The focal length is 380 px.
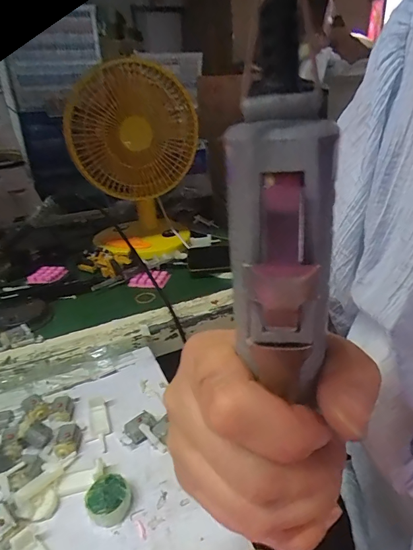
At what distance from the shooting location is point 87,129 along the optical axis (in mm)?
588

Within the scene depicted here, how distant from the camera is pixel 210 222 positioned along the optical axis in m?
0.846

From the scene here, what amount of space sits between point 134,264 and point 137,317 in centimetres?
15.4

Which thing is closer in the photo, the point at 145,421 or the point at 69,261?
the point at 145,421

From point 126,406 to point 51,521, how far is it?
0.392 ft

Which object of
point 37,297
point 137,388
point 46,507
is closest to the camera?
point 46,507

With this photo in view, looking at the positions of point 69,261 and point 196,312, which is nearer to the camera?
point 196,312

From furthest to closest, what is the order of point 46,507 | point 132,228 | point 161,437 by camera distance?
1. point 132,228
2. point 161,437
3. point 46,507

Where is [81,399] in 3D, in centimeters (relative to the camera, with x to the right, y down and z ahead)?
(-13.3, 13.3, 39.9)

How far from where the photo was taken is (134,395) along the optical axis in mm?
401

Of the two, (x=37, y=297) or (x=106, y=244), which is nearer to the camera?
(x=37, y=297)

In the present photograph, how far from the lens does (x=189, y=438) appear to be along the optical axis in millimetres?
157

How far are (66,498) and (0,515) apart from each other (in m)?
0.048

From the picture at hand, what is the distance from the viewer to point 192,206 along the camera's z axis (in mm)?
880

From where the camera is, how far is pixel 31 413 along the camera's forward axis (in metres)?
0.369

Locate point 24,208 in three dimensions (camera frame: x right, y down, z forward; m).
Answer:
(-0.488, -0.179, 1.006)

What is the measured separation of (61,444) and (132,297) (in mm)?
293

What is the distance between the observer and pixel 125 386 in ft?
1.360

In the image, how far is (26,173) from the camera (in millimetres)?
1457

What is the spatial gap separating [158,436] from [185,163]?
49.2cm

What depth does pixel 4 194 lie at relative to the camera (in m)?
0.967

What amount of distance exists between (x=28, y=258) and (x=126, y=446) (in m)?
0.493

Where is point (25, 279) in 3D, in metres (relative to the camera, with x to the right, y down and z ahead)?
(-0.308, 0.008, 0.638)
